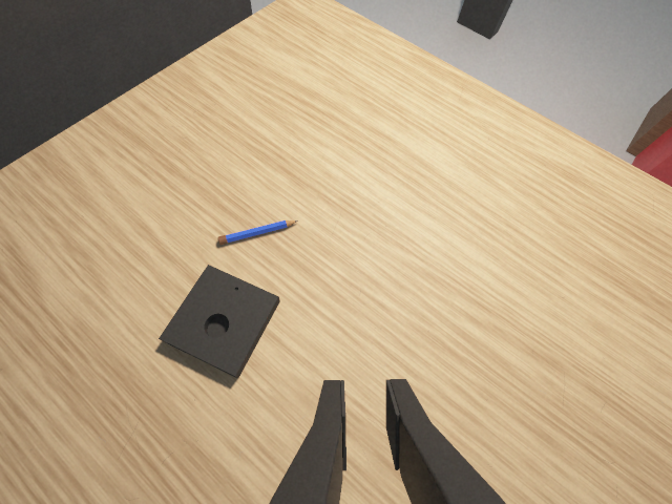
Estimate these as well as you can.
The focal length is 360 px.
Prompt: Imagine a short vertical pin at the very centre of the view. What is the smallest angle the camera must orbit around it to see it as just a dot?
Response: 26°

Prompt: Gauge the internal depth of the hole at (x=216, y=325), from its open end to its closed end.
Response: 13 mm

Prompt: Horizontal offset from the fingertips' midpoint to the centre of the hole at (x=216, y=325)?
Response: 142 mm

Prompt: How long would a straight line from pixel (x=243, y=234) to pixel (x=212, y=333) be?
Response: 114 mm

